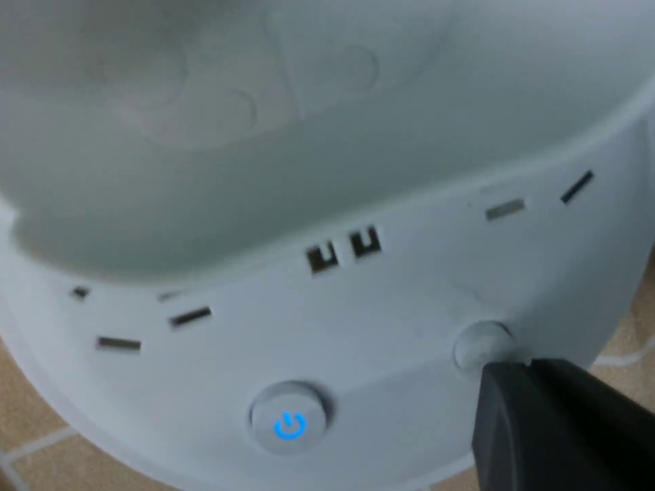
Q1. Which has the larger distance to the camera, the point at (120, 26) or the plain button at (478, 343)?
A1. plain button at (478, 343)

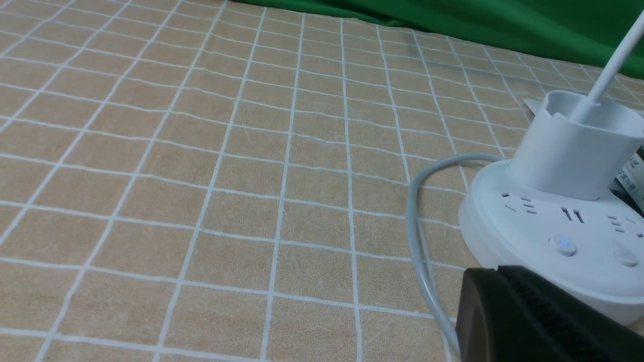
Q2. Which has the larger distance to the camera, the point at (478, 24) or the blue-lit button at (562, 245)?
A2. point at (478, 24)

